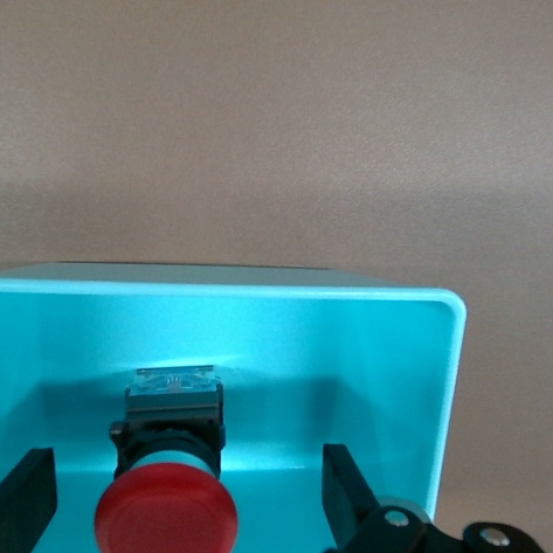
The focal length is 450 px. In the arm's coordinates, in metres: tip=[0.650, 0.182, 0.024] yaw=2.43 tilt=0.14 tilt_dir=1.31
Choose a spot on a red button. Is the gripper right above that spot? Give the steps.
Red button: pixel (167, 511)
Where the gripper would land: (191, 456)
Offset right in the picture ≈ -0.005 m
Offset up in the picture ≈ 0.012 m (measured parallel to the ground, though from here the point appears below the landing spot)
Picture right, in the arm's axes = (cos(yaw), sin(yaw)) = (cos(2.43), sin(2.43)) = (-0.757, 0.653)
Picture up, in the arm's axes = (-sin(yaw), cos(yaw)) = (-0.653, -0.757)
Move = offset right * picture right + offset up * picture up = -0.005 * (-0.757, 0.653) + 0.012 * (-0.653, -0.757) = (-0.004, -0.012) m
New position = tip + move = (0.650, 0.182) + (-0.004, -0.012) = (0.646, 0.170) m
Distance to move = sqrt((-0.004)^2 + (-0.012)^2) = 0.013 m
Lined up (within 0.02 m)? 0.013 < 0.02, so yes
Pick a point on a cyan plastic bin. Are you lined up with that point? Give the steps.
Cyan plastic bin: pixel (27, 353)
Where the gripper would land: (191, 456)
Offset right in the picture ≈ -0.065 m
Offset up in the picture ≈ 0.031 m
Picture right, in the arm's axes = (cos(yaw), sin(yaw)) = (cos(2.43), sin(2.43)) = (-0.757, 0.653)
Picture up, in the arm's axes = (-sin(yaw), cos(yaw)) = (-0.653, -0.757)
Move = offset right * picture right + offset up * picture up = -0.065 * (-0.757, 0.653) + 0.031 * (-0.653, -0.757) = (0.029, -0.066) m
New position = tip + move = (0.650, 0.182) + (0.029, -0.066) = (0.679, 0.116) m
Distance to move = sqrt(0.029^2 + (-0.066)^2) = 0.072 m
Lined up (within 0.02 m)? 0.072 >= 0.02, so no
